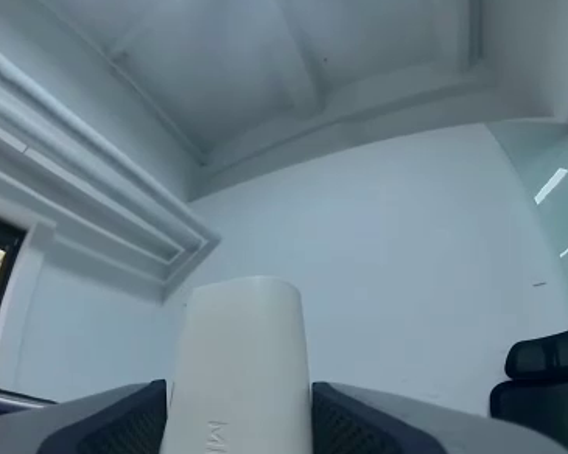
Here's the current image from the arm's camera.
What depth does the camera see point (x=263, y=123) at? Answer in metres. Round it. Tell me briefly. Depth: 2.5m.
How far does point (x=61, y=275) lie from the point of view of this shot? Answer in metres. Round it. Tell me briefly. Somewhere near 1.0m.
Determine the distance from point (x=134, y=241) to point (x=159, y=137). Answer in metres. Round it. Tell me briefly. Estimated: 1.1m.
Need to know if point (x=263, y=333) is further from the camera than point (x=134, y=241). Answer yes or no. no
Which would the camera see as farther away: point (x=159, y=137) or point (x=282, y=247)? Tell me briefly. point (x=159, y=137)
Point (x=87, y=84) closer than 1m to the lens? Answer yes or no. no
